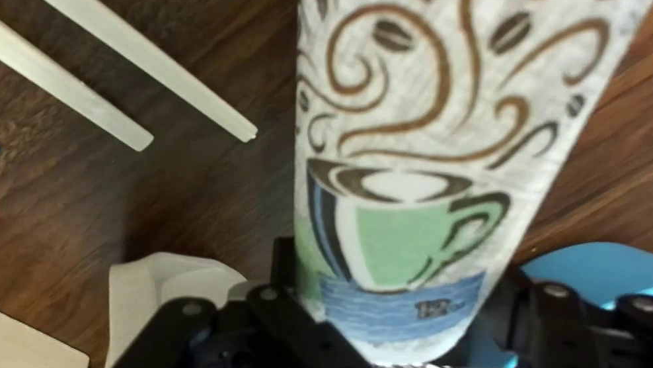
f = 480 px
- I need the actual distance from the spot at (430, 124) to the blue bowl near (593, 267), not the on-screen one. Measure in cm.
- Roughly 23.0cm.
- What's the camera's distance to the blue bowl near (593, 267)? Measure in cm.
- Roughly 26.9cm.
- Give me the depth of the spot at (477, 186). Measure in cm.
- Roughly 9.3cm.
- Compute the depth difference, the spot at (577, 188) minus the spot at (324, 174). Measure in cm.
- Roughly 18.0cm.
- Which one is closer to the lens, the spot at (351, 240) or the spot at (82, 79), in this image?
- The spot at (351, 240).
- depth check: the spot at (430, 124) beyond the spot at (184, 51)? True or false?
- False.
- Not the pixel distance, the real one: how far is the spot at (324, 174) from the spot at (477, 186)? Measure in cm.
- Roughly 2.9cm.
- distance from the spot at (351, 240) to the spot at (82, 79)? Measure in cm.
- Roughly 14.1cm.
